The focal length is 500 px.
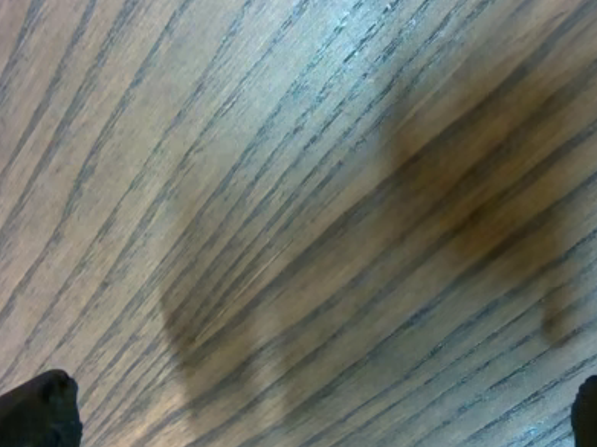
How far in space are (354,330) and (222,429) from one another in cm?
5.0

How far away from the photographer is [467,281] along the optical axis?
10.7 centimetres

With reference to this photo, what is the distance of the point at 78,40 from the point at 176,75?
0.025 metres

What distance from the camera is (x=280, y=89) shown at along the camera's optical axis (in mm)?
107

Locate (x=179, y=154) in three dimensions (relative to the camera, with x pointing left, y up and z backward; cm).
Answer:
(2.7, 1.6, -11.8)

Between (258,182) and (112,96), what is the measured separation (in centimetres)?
4.0

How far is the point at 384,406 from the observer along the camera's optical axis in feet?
0.398

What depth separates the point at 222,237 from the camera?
121 millimetres

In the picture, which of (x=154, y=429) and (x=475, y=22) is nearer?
(x=475, y=22)

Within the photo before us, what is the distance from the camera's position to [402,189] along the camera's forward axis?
106 millimetres

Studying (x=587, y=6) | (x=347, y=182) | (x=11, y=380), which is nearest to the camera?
(x=587, y=6)

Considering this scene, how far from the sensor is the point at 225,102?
11.1cm

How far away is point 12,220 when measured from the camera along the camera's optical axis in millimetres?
137

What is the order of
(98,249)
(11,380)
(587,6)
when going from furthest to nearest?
(11,380) > (98,249) > (587,6)

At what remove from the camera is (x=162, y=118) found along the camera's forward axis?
117 mm

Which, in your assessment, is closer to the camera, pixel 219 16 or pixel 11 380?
pixel 219 16

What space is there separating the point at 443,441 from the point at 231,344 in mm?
58

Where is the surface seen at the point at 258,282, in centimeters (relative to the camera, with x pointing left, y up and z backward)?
(0.9, -1.4, -12.1)

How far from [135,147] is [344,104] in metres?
0.052

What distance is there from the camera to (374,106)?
10.2 cm

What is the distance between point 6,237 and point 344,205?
0.093m

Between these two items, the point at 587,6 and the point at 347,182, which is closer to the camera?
the point at 587,6

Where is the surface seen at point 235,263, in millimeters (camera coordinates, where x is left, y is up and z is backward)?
(15, -10, -122)
